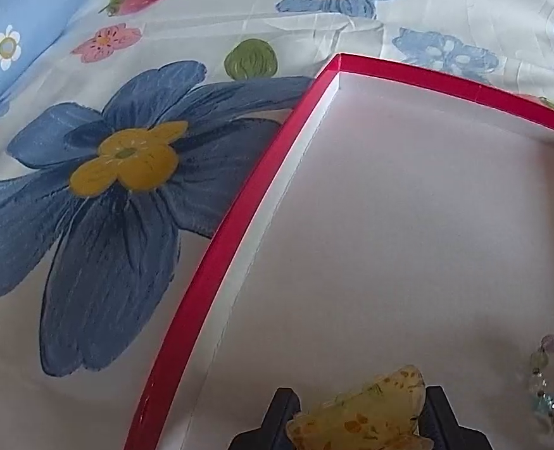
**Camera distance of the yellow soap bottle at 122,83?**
No yellow soap bottle in view.

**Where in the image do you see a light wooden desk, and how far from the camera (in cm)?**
Not found.

**red box visible? Return a boolean.**
True

